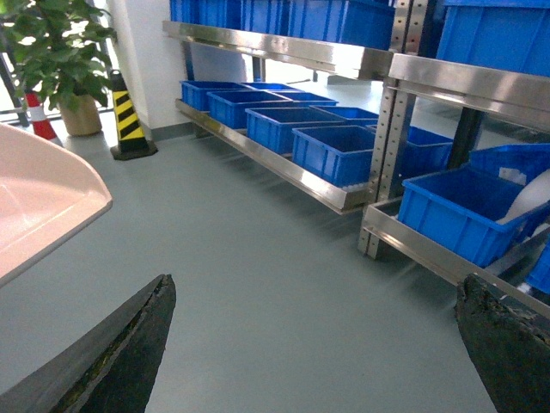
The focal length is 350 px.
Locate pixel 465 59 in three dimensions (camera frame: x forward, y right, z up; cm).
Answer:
(92.5, 49.5, 41.2)

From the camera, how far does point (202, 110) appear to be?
8.187ft

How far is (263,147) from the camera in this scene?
6.148ft

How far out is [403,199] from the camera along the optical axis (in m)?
1.246

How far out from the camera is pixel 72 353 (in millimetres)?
67

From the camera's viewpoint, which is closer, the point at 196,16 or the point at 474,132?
the point at 474,132

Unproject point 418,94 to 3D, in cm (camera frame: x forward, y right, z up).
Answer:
(105.6, 41.8, 36.3)

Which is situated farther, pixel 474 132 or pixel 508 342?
pixel 474 132

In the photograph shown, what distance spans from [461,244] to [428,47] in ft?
2.190

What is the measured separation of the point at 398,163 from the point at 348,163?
204 millimetres

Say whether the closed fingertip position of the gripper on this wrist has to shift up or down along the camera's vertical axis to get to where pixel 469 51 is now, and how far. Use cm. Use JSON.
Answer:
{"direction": "up", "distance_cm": 45.1}

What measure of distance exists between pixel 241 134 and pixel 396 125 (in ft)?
3.312

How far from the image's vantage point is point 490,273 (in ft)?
3.353

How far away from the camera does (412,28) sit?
112.0 centimetres

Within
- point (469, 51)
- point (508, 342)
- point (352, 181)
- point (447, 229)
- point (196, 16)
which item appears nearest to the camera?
point (508, 342)

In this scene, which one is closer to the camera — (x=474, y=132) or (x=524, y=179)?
(x=524, y=179)

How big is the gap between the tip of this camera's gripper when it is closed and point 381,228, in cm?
126.6

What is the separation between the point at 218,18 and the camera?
192.8 centimetres

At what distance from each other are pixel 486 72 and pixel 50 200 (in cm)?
96.1

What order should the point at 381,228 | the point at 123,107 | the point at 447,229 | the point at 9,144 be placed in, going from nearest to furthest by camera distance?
1. the point at 9,144
2. the point at 447,229
3. the point at 381,228
4. the point at 123,107

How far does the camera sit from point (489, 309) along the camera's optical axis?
0.276 ft

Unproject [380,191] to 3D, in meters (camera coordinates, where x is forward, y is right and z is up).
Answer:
(1.469, 0.418, 0.088)

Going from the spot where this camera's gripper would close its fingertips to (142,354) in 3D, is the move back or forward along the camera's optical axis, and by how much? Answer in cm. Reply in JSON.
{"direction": "back", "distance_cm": 2.1}

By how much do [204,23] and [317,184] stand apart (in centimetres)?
130.5

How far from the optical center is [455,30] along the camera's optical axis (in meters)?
0.933

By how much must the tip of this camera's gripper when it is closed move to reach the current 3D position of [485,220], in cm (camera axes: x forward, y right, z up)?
(91.2, 59.3, -0.3)

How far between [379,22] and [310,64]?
0.946 ft
